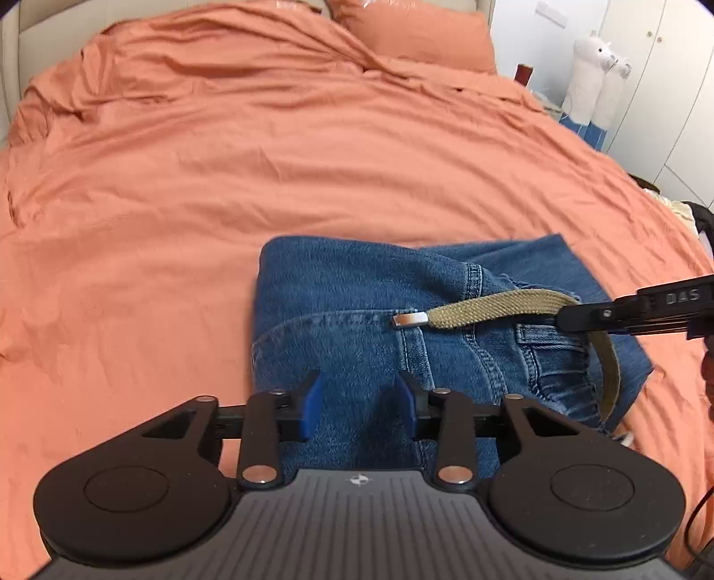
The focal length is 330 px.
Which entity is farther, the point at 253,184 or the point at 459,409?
the point at 253,184

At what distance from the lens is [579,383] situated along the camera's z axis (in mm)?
186

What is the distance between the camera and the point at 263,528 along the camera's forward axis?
0.05 metres

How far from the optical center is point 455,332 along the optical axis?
0.19 m

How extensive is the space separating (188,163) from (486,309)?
383mm

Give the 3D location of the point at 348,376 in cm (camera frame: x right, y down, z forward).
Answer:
(-0.5, 3.7, 16.3)

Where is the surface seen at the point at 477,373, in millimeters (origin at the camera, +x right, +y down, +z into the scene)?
(68, 40, 174)

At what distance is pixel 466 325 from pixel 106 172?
18.54 inches

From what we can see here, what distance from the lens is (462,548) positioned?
0.04 m

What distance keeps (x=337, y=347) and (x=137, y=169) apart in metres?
0.38

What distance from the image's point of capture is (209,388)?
0.21 m

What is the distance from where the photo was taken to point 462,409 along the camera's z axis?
0.09 metres

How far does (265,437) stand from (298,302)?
0.12 metres

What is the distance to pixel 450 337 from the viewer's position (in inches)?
7.19

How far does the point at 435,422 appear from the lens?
0.317 ft

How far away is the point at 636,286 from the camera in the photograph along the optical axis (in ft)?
1.15

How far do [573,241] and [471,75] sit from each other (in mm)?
800

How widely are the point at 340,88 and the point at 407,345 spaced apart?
58.9 centimetres

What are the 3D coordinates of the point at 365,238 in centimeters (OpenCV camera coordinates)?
(0.8, -6.4, 32.0)

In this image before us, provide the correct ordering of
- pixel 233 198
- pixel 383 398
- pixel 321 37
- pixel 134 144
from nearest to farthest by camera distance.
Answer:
pixel 383 398, pixel 233 198, pixel 134 144, pixel 321 37

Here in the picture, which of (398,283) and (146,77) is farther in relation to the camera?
(146,77)

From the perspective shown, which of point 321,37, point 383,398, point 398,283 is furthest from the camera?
point 321,37

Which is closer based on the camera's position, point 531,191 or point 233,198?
point 233,198
